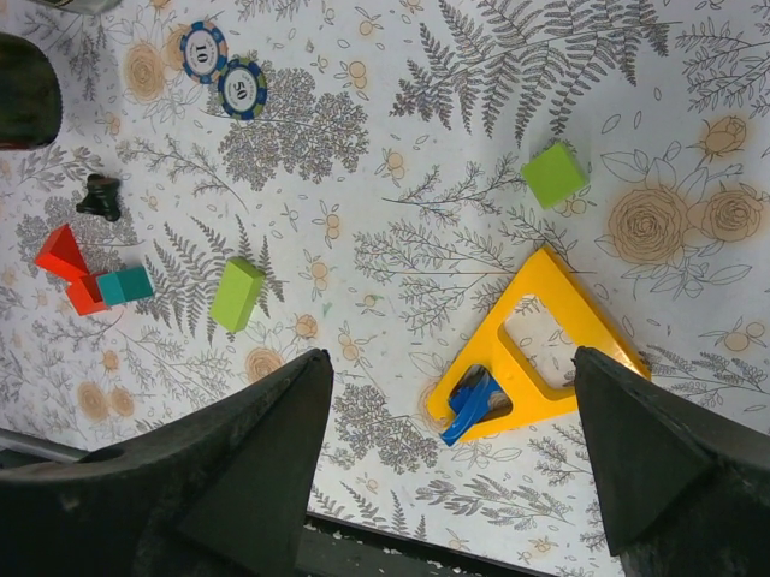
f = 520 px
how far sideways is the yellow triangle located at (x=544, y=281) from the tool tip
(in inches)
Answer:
2.0 right
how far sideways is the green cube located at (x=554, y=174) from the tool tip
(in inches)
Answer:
2.0 right
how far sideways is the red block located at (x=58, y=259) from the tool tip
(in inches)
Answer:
12.9 left
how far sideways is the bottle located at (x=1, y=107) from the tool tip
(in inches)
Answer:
10.9 left
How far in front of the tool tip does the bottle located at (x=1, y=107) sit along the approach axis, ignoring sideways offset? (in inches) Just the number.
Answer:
8.2
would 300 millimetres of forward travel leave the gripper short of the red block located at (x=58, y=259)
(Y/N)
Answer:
N
